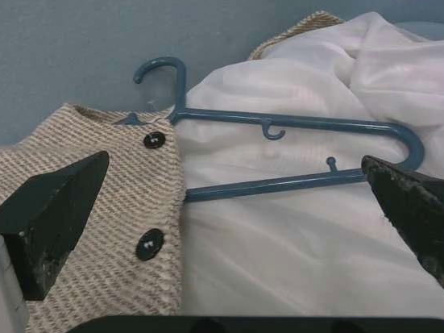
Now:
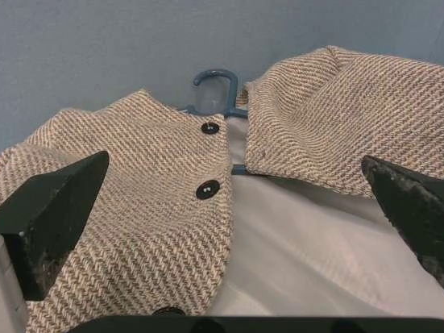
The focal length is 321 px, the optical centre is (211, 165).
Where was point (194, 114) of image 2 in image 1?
[133, 124]
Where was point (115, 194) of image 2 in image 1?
hidden
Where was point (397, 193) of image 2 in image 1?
on the gripper
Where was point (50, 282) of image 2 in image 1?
on the gripper
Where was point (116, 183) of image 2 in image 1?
hidden
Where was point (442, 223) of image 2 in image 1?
on the gripper
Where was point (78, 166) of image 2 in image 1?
on the gripper
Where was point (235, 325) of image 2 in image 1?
on the gripper
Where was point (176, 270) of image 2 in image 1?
out of view
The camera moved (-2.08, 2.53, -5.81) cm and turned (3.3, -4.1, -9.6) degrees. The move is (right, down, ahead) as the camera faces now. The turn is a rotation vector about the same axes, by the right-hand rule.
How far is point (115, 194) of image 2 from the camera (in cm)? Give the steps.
Match in image 1: hidden, so can't triangulate
Estimated depth ≈ 21.8 cm
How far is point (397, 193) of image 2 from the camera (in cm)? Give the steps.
Match in image 1: it moves with the camera, so can't triangulate
Estimated depth ≈ 10.4 cm
